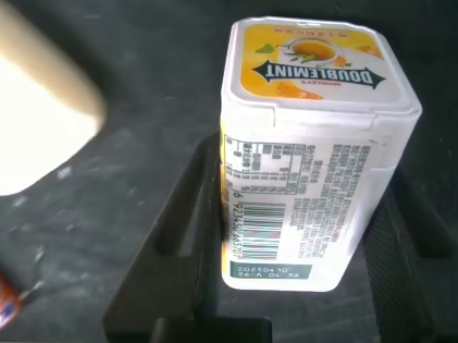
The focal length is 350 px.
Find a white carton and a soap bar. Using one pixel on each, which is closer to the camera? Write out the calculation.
White carton: pixel (321, 108), depth ≈ 8.3 cm
Soap bar: pixel (11, 103), depth ≈ 10.5 cm
Comparison: 8.3 < 10.5
Closer: white carton
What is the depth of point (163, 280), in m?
0.08
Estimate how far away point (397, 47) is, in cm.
11.0
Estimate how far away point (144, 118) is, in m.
0.13
